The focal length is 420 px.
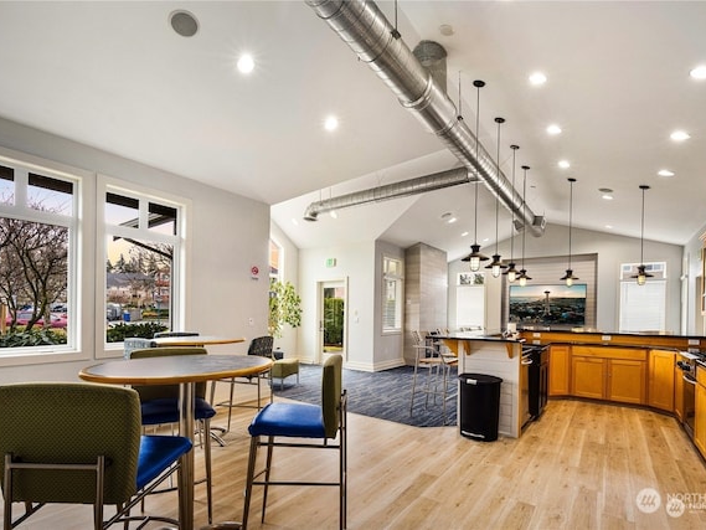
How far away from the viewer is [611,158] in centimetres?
486

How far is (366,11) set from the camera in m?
2.46

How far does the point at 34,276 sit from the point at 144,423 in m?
2.48

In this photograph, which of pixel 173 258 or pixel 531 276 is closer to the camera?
pixel 173 258

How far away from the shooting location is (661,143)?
13.4 feet

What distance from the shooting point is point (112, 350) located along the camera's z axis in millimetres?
4370

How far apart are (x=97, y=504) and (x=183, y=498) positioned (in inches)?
29.5

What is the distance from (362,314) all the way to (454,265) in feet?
14.2

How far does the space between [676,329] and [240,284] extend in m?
9.59

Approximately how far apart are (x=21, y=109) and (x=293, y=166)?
262 centimetres

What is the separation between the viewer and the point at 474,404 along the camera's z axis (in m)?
4.27

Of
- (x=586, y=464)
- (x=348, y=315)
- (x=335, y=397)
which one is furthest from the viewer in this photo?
(x=348, y=315)

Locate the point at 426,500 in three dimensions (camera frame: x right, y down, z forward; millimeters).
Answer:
(516, 1656, 2928)

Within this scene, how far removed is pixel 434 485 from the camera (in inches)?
125

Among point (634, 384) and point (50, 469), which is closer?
point (50, 469)

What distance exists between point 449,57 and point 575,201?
5.37m

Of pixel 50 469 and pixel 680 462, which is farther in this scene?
pixel 680 462

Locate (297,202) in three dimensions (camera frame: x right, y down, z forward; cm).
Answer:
(-114, -128, 862)

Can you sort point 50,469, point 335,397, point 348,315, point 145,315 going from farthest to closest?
point 348,315 → point 145,315 → point 335,397 → point 50,469

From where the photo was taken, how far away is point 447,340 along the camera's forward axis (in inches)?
188

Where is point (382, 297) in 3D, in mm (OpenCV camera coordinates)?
(677, 728, 9426)

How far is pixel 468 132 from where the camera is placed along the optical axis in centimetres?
422

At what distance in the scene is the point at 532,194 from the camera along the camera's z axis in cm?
793
